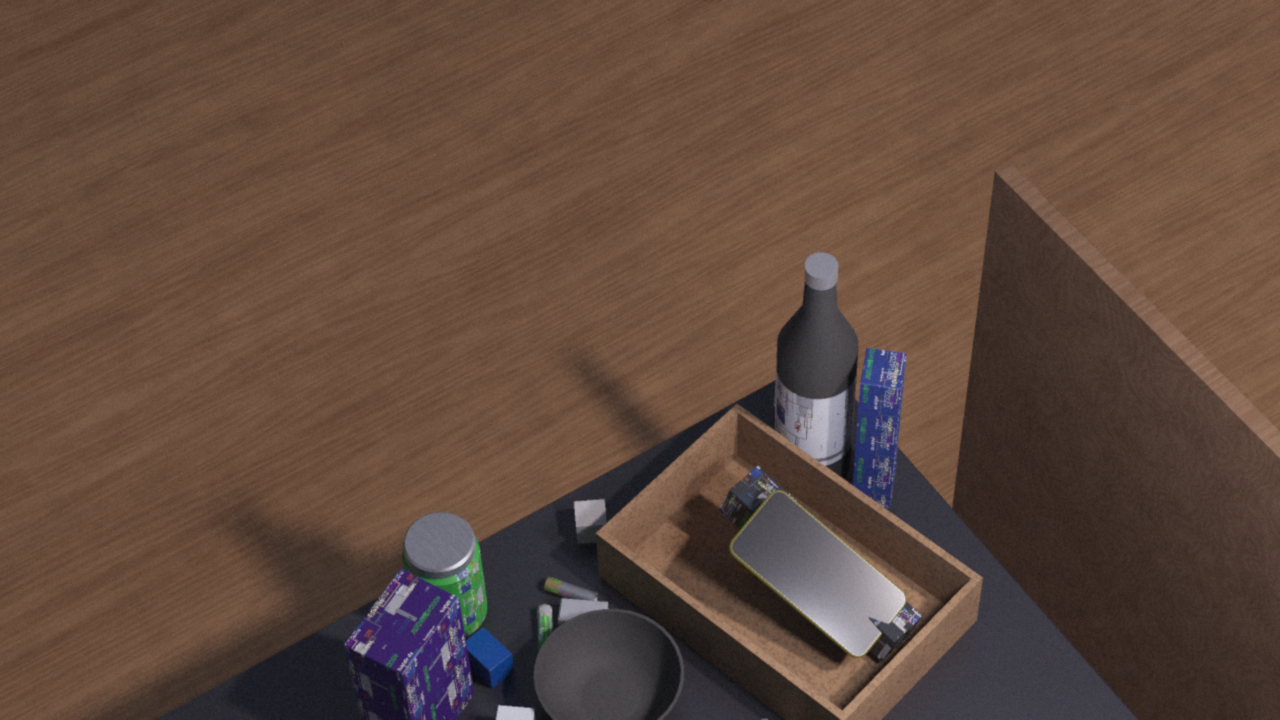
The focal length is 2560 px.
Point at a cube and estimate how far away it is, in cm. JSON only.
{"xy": [589, 519], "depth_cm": 246.0}
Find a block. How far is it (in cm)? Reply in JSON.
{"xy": [489, 658], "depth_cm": 236.5}
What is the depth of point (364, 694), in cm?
227.6
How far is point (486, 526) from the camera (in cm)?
361.2
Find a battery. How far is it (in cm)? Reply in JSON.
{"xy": [569, 590], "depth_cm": 243.0}
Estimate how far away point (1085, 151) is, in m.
4.007
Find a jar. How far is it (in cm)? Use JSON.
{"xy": [448, 562], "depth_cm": 232.4}
